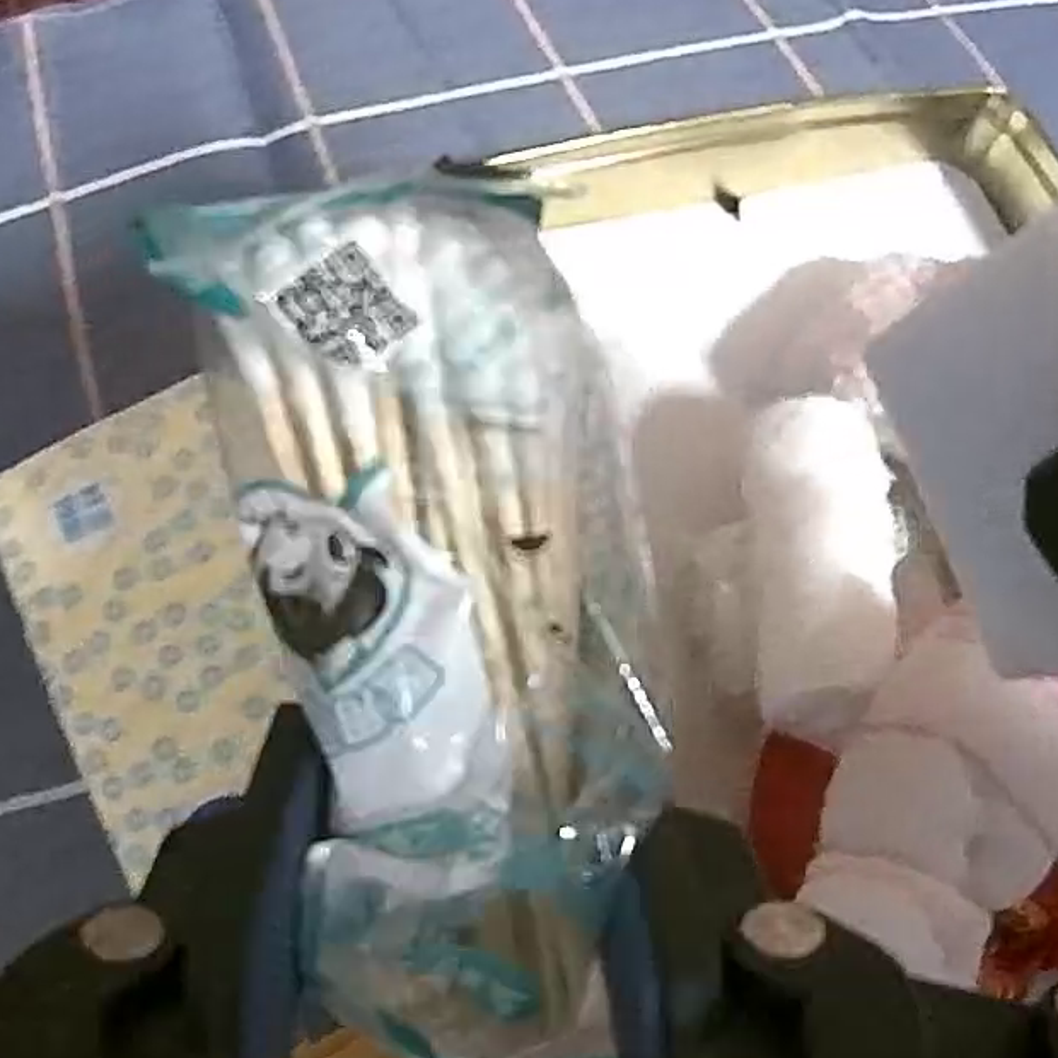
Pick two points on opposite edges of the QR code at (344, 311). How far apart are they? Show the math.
True size ≈ 1.1 cm
Endpoints: (309, 267), (381, 356)
Size in the image = √((381 − 309)² + (356 − 267)²) = 114 px
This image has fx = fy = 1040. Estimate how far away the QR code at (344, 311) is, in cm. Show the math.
Distance from the camera = focal length × true size ÷ size in the image = 1040 × 1.1 ÷ 114 = 10.0 cm
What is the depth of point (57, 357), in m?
0.296
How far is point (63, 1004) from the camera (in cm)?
6.7
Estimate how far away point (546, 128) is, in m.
0.338
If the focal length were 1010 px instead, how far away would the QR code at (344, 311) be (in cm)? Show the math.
Distance from the camera = focal length × true size ÷ size in the image = 1010 × 1.1 ÷ 114 = 9.7 cm
